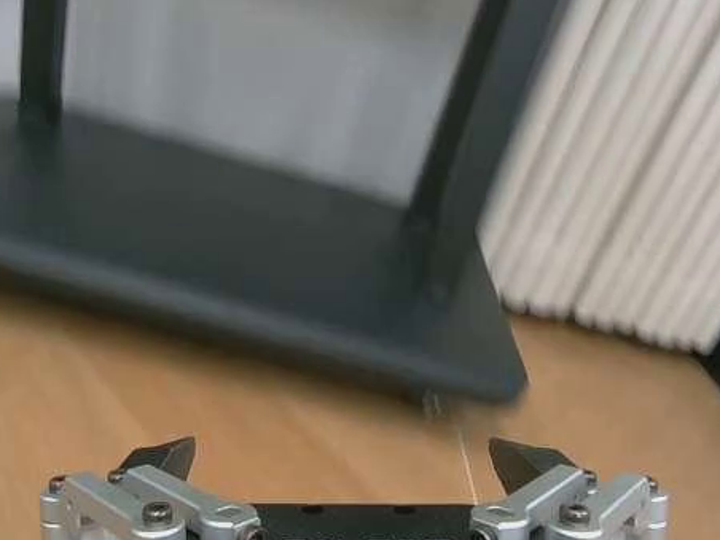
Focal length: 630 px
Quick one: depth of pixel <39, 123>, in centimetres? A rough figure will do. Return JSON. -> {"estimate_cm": 78}
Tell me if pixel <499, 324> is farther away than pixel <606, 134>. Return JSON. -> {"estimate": false}
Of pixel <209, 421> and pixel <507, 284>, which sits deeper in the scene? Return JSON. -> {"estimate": "pixel <507, 284>"}
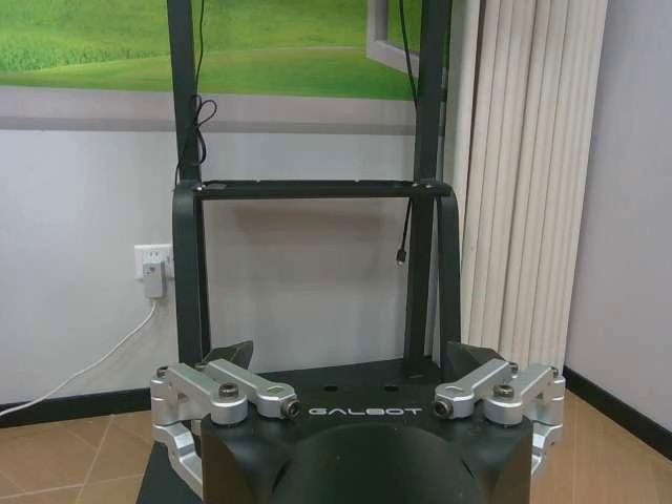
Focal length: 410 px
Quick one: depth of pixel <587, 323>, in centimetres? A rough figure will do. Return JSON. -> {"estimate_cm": 110}
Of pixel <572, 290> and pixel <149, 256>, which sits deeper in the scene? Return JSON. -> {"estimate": "pixel <572, 290>"}
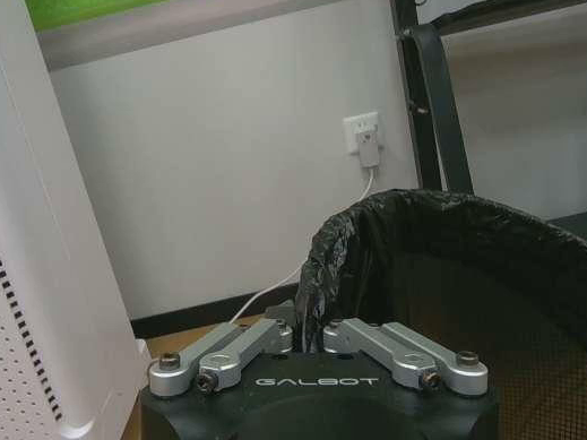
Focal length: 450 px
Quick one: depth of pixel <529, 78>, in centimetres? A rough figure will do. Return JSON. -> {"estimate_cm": 106}
